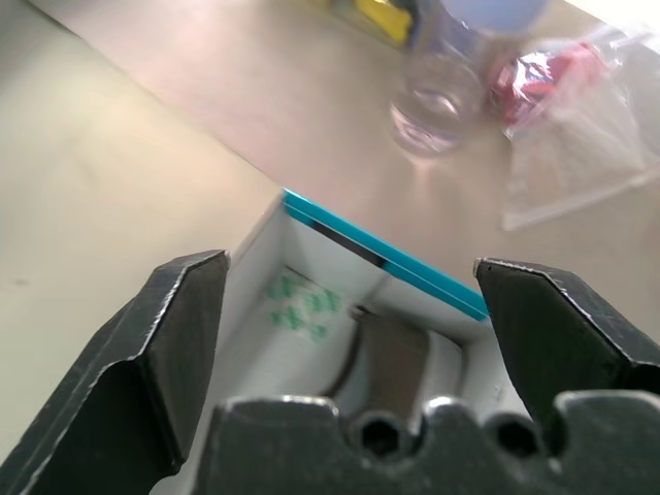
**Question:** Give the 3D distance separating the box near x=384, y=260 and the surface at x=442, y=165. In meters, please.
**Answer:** 0.152 m

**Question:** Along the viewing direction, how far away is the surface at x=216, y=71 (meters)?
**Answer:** Looks like 0.345 m.

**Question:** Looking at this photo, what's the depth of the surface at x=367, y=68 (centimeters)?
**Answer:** About 36.9 cm.

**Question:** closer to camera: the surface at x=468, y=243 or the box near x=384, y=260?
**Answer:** The closer one is the box near x=384, y=260.

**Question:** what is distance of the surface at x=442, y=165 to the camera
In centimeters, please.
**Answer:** Around 32.2 cm.

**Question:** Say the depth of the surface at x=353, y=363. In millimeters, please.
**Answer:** About 235 mm.

